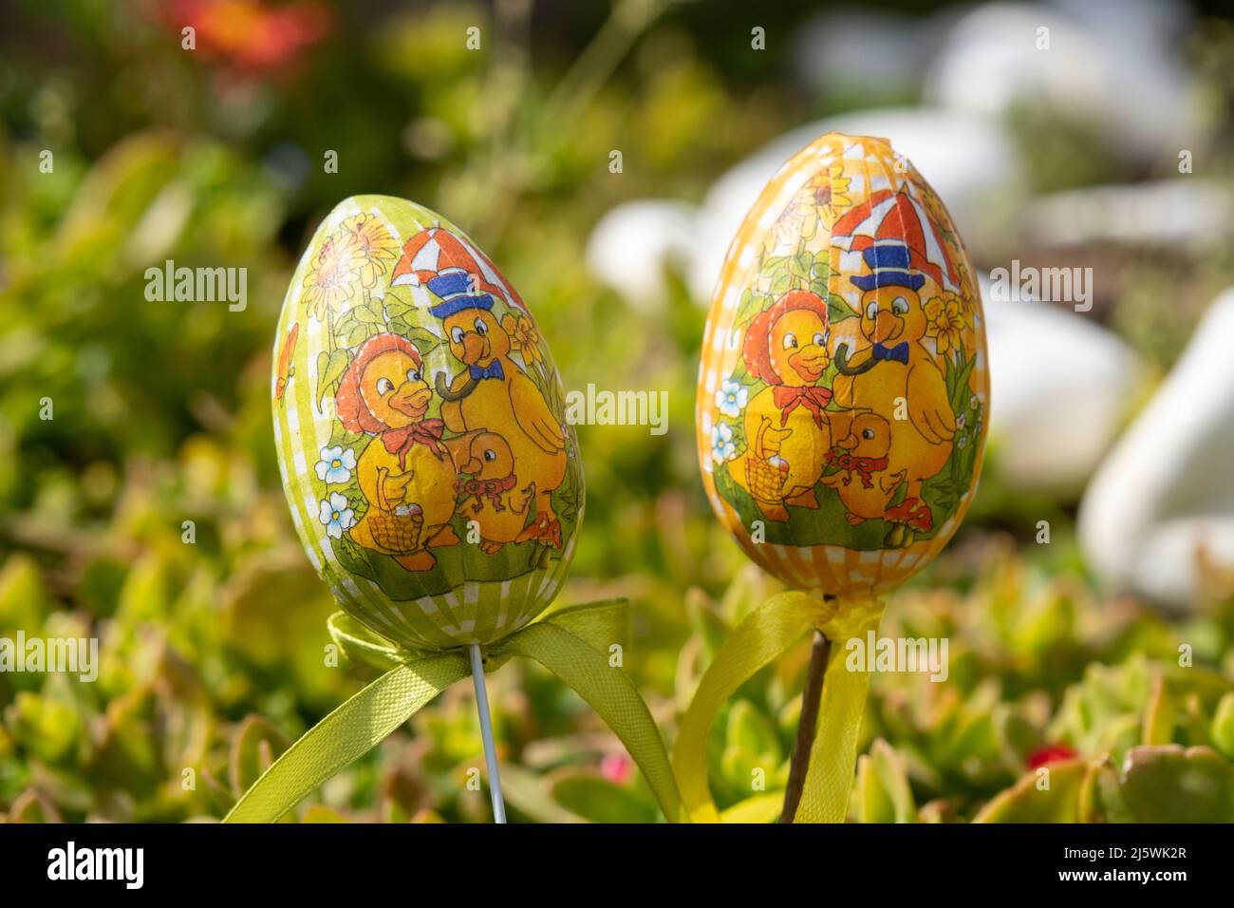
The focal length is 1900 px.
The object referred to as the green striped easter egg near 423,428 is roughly 59 millimeters long.
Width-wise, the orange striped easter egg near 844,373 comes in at 38 millimeters.
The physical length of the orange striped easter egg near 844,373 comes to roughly 60 millimeters.
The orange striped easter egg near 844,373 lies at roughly 247 millimeters from the camera.
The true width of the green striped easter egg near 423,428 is 37 millimeters.
